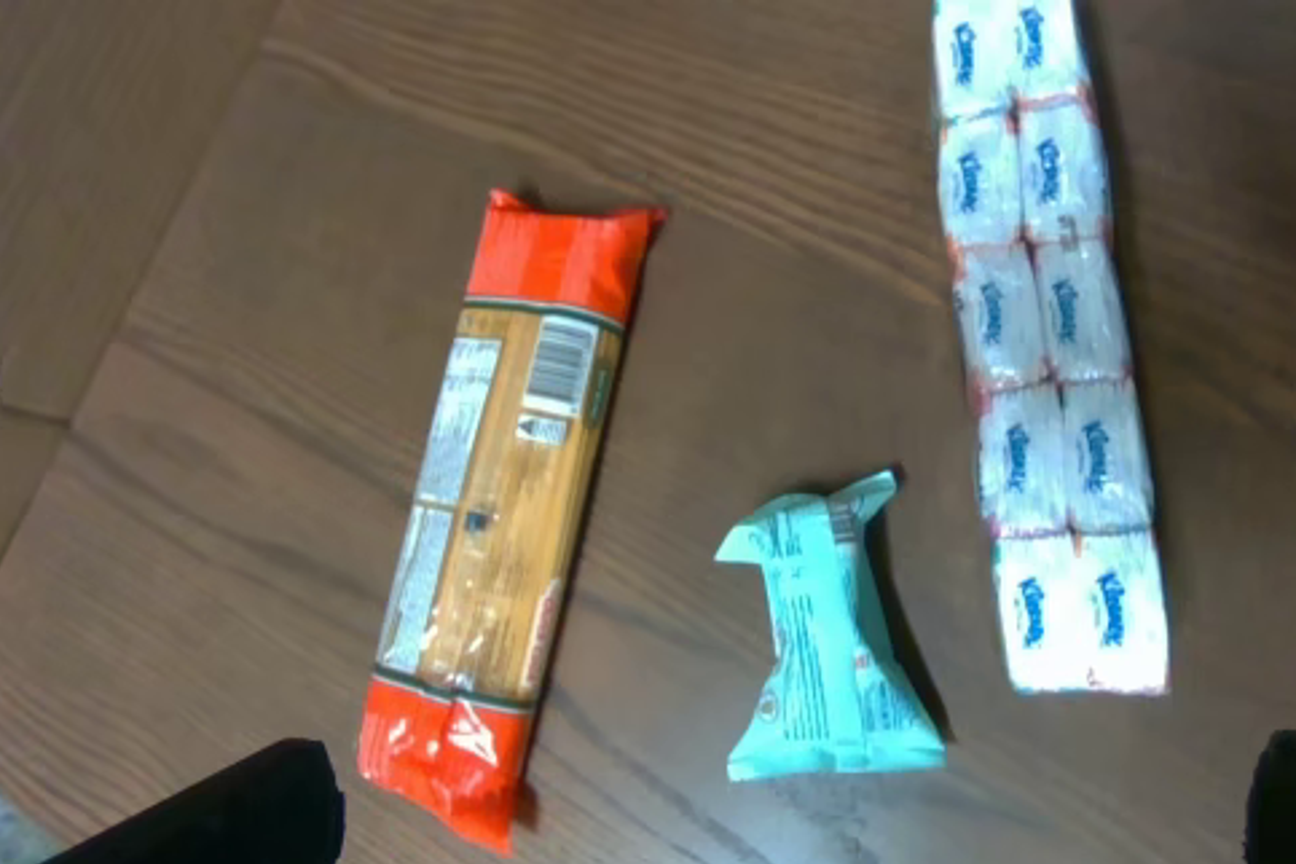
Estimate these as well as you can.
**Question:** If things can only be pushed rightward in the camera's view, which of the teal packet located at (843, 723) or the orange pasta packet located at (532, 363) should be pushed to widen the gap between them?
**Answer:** the teal packet

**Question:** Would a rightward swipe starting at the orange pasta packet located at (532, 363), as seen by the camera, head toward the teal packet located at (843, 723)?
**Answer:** yes

